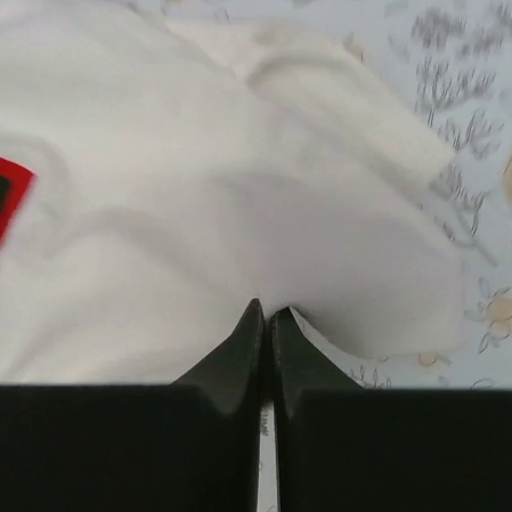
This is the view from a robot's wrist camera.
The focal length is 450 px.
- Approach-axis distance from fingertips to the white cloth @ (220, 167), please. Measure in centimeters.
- Something like 8.9 centimeters.
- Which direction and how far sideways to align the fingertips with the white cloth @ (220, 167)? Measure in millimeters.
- Should be 24 millimeters to the left.
